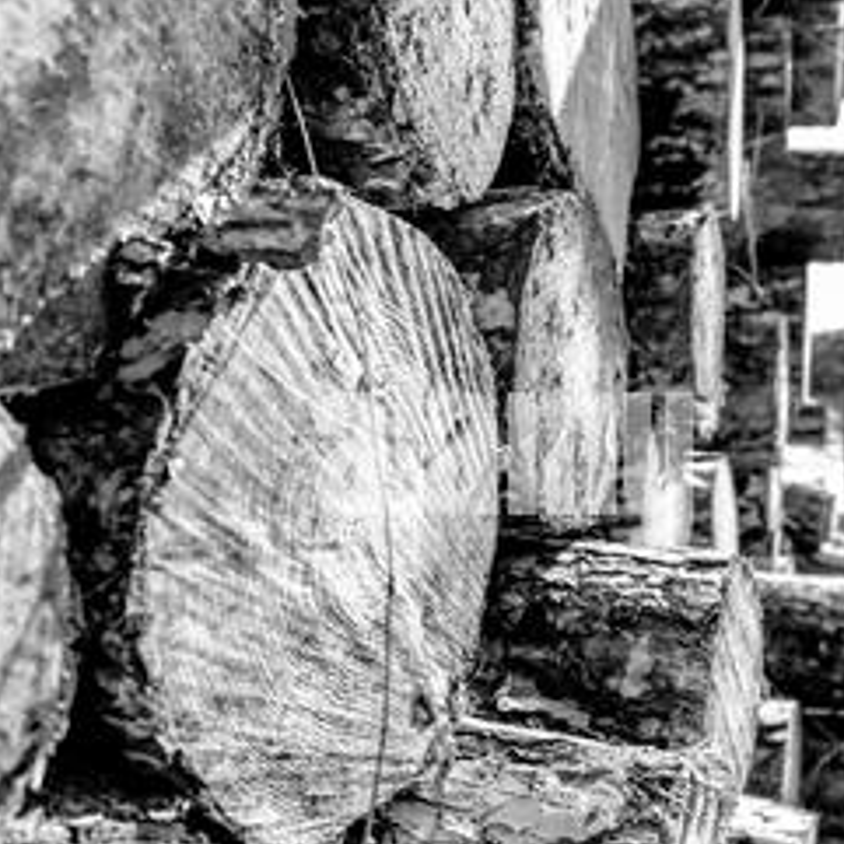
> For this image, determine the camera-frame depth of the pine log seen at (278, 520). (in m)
Approximately 0.633 meters.
